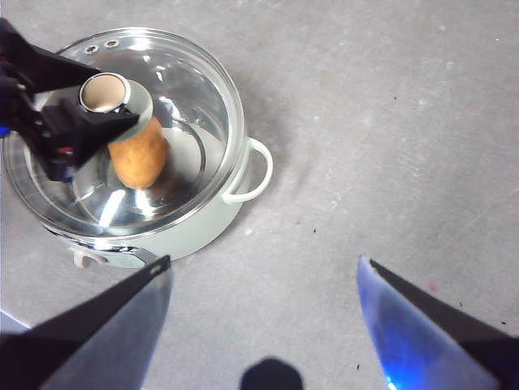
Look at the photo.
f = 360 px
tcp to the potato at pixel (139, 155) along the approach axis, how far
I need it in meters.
0.267 meters in the pointing direction.
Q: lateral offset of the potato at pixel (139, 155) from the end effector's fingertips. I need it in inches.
My estimate is 5.3 inches left.
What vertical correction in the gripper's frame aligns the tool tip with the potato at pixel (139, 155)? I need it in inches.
It's 1.2 inches down.
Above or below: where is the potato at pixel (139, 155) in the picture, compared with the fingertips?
The potato at pixel (139, 155) appears above the fingertips in the picture.
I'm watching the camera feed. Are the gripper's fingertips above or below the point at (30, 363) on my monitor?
The gripper's fingertips appear above the point at (30, 363) in the picture.
